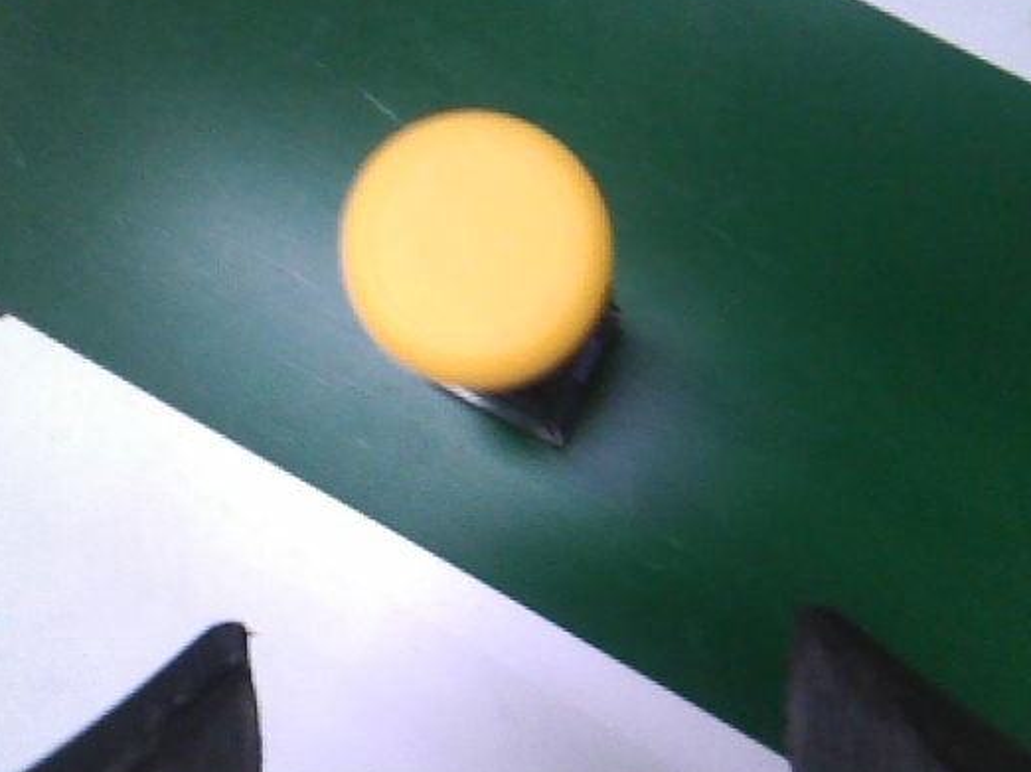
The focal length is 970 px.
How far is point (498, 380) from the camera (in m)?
0.12
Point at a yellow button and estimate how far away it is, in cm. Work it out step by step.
Pixel: (475, 220)
Edges: (477, 111), (477, 389)
Size in pixels = 389 - 111 = 278 px
Actual size: about 3.3 cm
Depth = focal length * actual size / size in pixels = 970 * 3.3 / 278 = 11.5 cm
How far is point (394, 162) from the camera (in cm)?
11.5
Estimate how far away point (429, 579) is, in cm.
27.2
